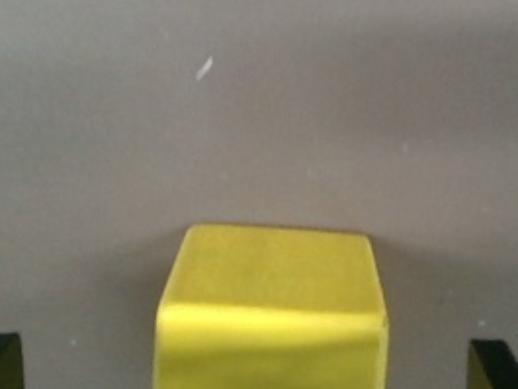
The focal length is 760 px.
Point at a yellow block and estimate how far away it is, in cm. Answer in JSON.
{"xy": [272, 319], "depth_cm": 16.3}
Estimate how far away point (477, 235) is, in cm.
20.9
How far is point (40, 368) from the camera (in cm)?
21.9
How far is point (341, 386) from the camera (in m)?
0.16
